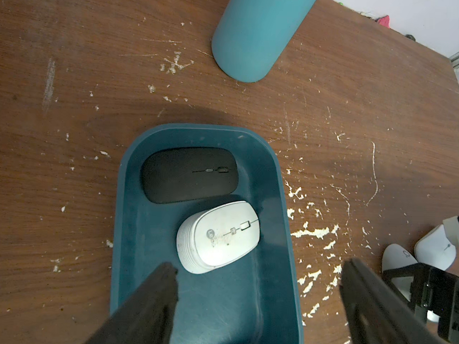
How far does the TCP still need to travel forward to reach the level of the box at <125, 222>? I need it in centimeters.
9.4 centimeters

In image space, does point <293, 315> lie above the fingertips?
no

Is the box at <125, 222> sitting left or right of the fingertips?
left

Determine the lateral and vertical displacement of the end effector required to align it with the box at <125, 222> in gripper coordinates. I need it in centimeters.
left by 11.3 centimeters, then down by 6.9 centimeters

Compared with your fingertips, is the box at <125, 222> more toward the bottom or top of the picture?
top

